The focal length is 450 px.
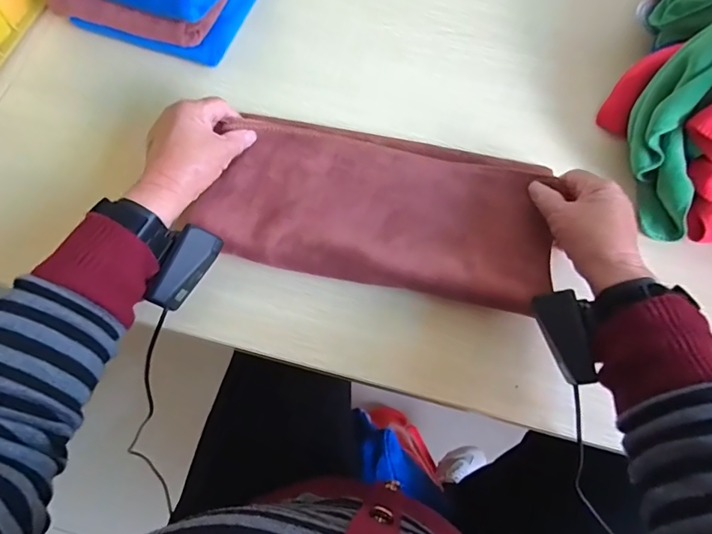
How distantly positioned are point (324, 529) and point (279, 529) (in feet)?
0.081

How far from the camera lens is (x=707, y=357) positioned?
27.6 cm

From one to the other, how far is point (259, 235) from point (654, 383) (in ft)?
1.039

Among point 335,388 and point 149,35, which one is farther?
point 335,388

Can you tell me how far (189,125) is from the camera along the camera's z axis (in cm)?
38.2

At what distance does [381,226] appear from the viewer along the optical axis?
0.412 m

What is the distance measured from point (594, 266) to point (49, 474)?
390 mm

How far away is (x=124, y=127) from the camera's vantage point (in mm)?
545

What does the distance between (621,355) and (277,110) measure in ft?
1.344

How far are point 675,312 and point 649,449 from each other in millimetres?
89

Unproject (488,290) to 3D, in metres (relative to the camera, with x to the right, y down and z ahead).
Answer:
(0.114, 0.020, 0.386)

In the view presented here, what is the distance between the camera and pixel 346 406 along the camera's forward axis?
1.824ft

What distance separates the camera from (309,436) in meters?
0.533

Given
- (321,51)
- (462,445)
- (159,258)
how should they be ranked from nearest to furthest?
1. (159,258)
2. (321,51)
3. (462,445)

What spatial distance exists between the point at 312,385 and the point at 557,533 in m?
0.312

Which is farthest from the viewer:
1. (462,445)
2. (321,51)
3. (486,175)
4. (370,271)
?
(462,445)

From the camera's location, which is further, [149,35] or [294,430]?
[294,430]

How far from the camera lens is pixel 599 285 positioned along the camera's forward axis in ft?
1.077

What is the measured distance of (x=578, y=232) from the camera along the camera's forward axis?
35.1 centimetres

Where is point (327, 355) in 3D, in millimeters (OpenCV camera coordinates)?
(-25, 76, 388)

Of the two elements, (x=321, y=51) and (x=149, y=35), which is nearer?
(x=149, y=35)

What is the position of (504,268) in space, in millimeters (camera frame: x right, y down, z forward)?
(132, 1, 398)

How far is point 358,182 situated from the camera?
0.432m
